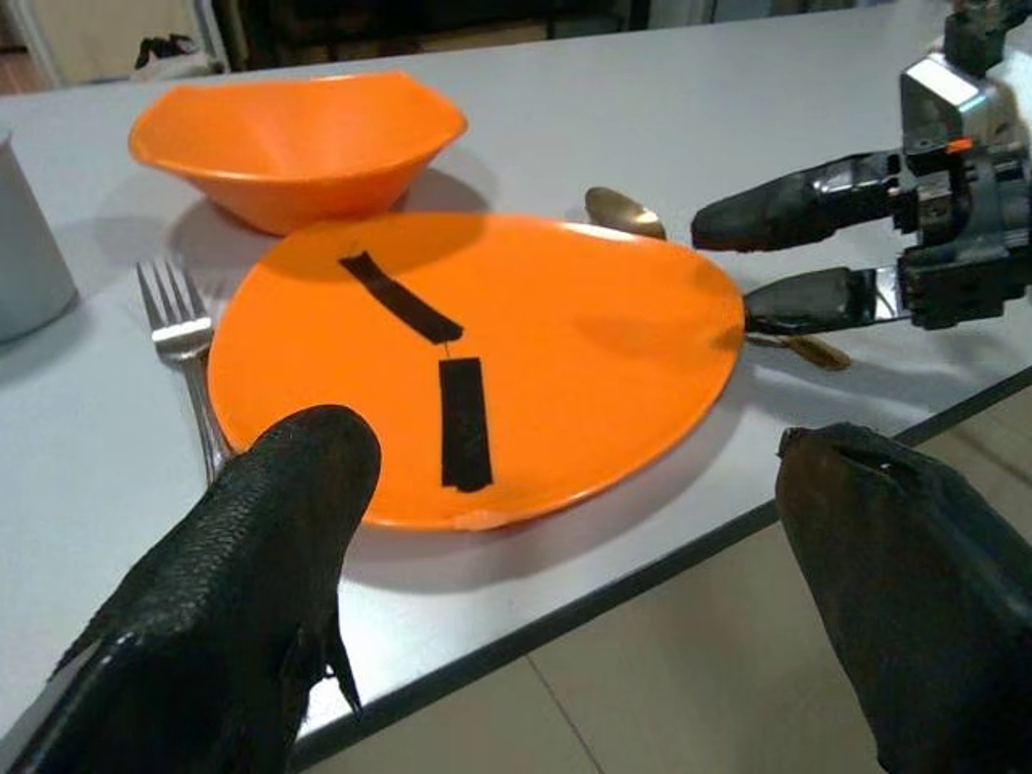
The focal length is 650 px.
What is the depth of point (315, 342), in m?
0.28
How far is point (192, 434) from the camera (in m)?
0.25
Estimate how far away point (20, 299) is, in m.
0.29
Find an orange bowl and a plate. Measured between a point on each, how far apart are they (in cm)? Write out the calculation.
Orange bowl: pixel (292, 153), depth ≈ 40.4 cm
Plate: pixel (524, 358), depth ≈ 27.7 cm
Difference in the image plane ≈ 19.7 cm
Depth difference = 40.4 - 27.7 = 12.7 cm
Distance = √(difference in the image plane² + depth difference²) = √(19.7² + 12.7²) = 23.4 cm
